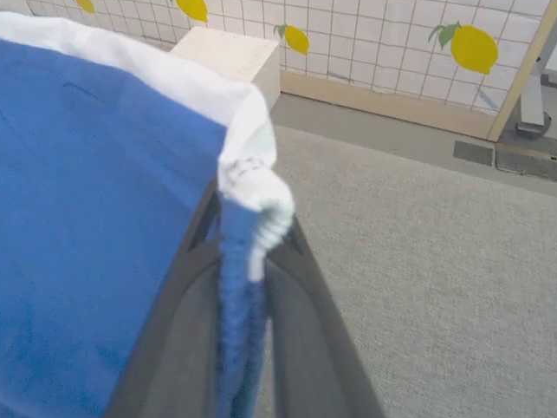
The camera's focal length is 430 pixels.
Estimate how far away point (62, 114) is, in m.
0.153
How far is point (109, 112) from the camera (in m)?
0.142
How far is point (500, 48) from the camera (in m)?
0.726
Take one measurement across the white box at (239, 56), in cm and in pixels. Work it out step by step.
Physical size ~ 24.0 cm
Opposite edges: (192, 28), (279, 80)
Size in pixels = sqrt((279 - 192)**2 + (80 - 28)**2) = 101 px
